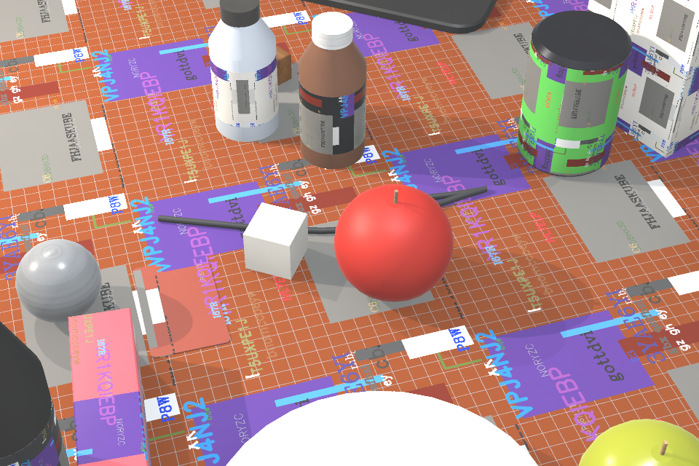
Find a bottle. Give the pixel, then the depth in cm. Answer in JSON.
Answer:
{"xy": [332, 95], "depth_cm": 87.1}

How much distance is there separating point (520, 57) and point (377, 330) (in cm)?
34.5

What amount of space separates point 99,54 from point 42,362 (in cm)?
34.8

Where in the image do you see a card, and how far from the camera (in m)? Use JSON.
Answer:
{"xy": [180, 306], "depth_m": 0.815}

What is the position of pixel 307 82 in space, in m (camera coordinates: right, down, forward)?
(-0.031, -0.112, 0.873)

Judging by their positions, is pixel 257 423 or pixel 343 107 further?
pixel 343 107

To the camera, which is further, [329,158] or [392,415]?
[329,158]

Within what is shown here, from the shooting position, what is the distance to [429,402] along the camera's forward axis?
727 millimetres

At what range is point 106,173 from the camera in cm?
91.6

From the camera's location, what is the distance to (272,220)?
0.828m

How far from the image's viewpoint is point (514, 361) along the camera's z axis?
78.3cm

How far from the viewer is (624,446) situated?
0.645 m

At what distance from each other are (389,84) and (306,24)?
0.115m

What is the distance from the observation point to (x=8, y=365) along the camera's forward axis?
56.7cm

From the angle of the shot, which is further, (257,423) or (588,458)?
(257,423)

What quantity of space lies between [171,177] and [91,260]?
0.476 ft

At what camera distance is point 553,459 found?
0.727 meters

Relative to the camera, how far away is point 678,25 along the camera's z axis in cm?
86.2

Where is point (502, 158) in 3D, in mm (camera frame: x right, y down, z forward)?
(122, -59, 933)
